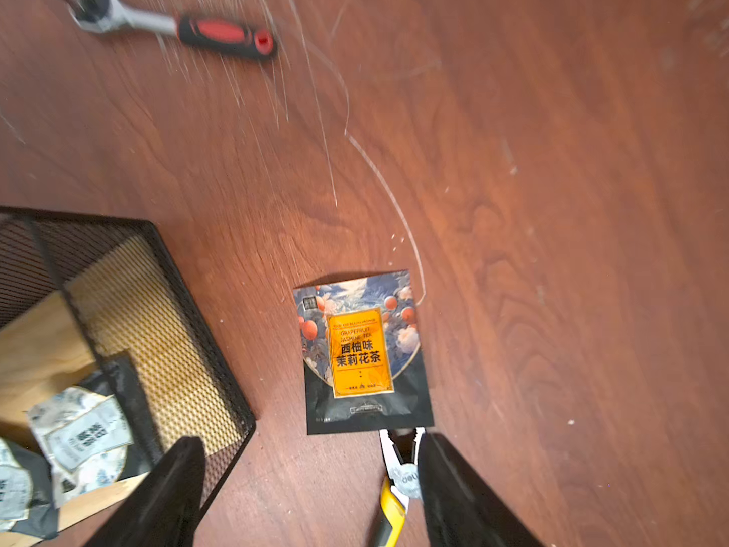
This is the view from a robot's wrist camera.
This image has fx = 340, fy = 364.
Determine whether the orange label at (360, 352) is narrower than 5 centimeters. (yes/no)
=> Yes.
Determine the distance from the orange label at (360, 352) to the red-handled ratchet wrench at (171, 21). Report lengths in cm. Digits only.
=> 23.6
In this picture, how far from the camera is the red-handled ratchet wrench at (171, 21)? Report lengths in cm. Digits only.
=> 22.3
